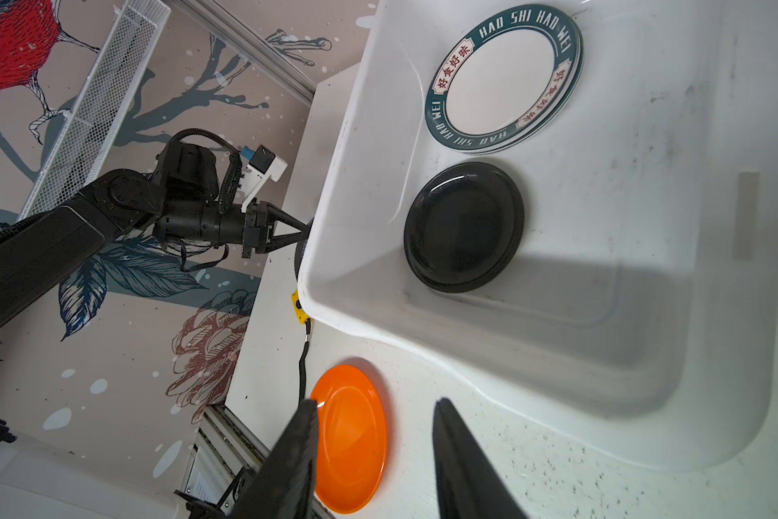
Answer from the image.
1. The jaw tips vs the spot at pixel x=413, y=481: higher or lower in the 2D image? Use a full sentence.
In the 2D image, the jaw tips appear higher than the spot at pixel x=413, y=481.
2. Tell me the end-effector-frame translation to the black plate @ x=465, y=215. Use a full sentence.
Move 11.3 centimetres to the right, 6.5 centimetres down and 28.5 centimetres forward.
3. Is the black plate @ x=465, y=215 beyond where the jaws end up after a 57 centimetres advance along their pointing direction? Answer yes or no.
no
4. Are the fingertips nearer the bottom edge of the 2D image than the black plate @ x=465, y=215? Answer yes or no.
Yes.
